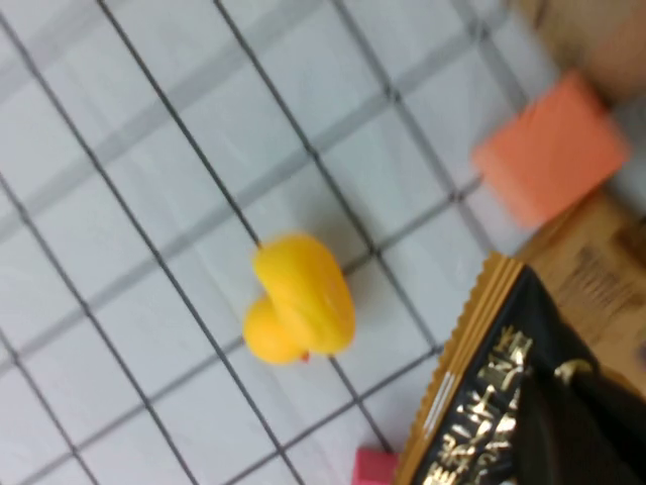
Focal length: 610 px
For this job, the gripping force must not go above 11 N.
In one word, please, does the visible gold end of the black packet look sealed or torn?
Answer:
Sealed
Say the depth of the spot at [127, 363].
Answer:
It's about 277 millimeters away.
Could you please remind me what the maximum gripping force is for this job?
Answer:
11 N
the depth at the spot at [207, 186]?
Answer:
About 268 millimeters from the camera.
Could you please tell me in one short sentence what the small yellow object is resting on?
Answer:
It is resting on a white surface with dark grid lines.
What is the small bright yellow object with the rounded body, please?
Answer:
A toy rubber duck
